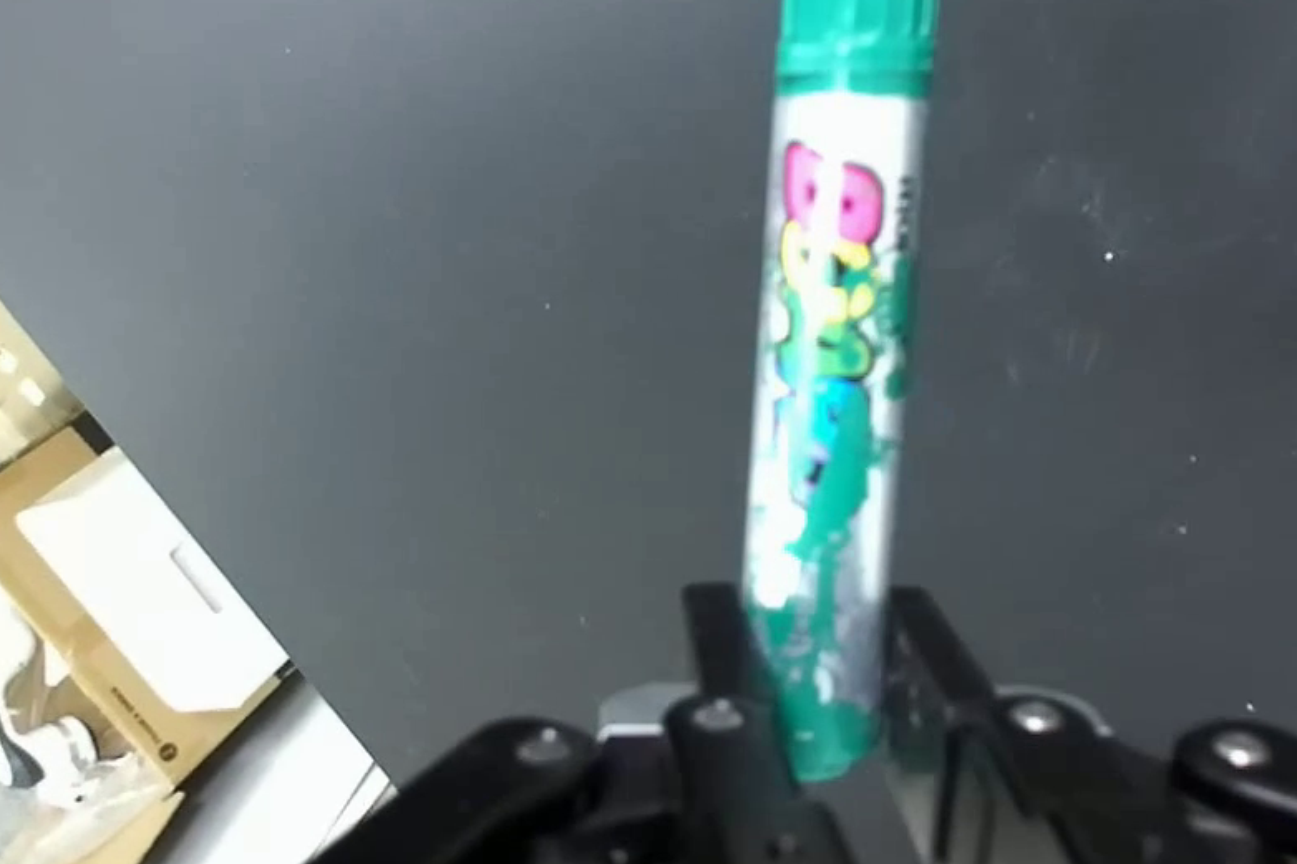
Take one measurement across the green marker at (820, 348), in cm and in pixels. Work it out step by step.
True size: about 1.8 cm
Opposite edges: (758, 343), (905, 355)
Size in pixels = sqrt((905 - 758)^2 + (355 - 343)^2) = 147 px
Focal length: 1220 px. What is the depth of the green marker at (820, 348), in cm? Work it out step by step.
Distance from the camera = focal length * true size / size in pixels = 1220 * 1.8 / 147 = 14.9 cm
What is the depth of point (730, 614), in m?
0.156
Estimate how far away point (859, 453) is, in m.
0.152
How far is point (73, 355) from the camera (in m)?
0.690
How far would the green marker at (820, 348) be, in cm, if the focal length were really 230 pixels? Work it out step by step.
Distance from the camera = focal length * true size / size in pixels = 230 * 1.8 / 147 = 2.8 cm
